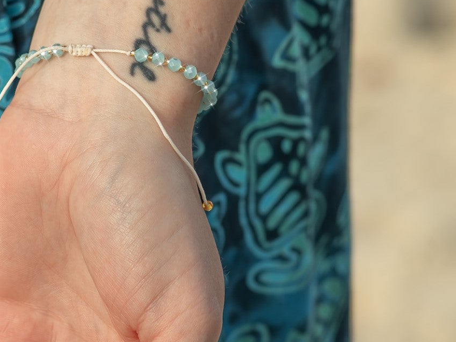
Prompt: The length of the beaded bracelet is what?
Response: 2.4 inches

